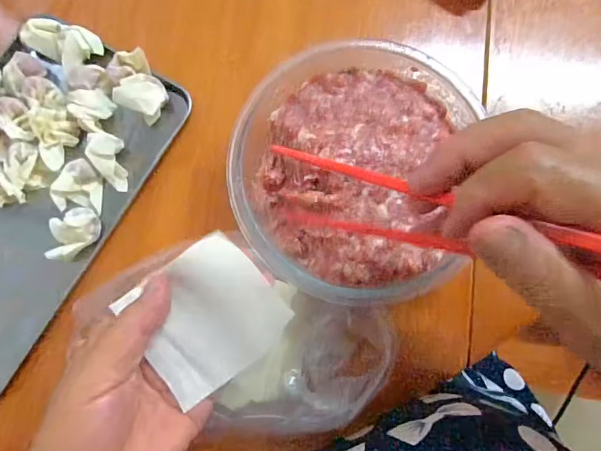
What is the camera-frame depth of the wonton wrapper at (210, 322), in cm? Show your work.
Opposite edges: (146, 361), (264, 275)
True span parallel to the image plane ≈ 7.8 cm
Span in pixels = sqrt((264 - 146)^2 + (361 - 275)^2) = 146 px
Focal length ≈ 420 px
Distance from the camera = focal length * true span / span in pixels = 420 * 7.8 / 146 = 22.4 cm
